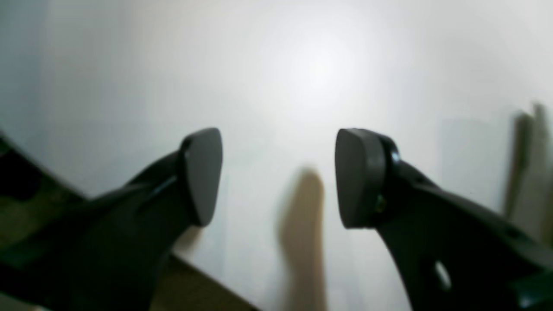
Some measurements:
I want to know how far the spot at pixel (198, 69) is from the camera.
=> 158 mm.
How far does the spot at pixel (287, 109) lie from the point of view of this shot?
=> 158 mm.
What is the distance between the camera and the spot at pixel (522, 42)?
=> 178 mm.
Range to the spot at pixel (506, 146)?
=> 166 mm.
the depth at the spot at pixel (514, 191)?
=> 162 mm.
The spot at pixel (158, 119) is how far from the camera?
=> 152 mm.
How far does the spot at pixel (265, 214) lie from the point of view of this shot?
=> 148 mm.
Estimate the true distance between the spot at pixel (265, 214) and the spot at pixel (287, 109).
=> 71 mm.
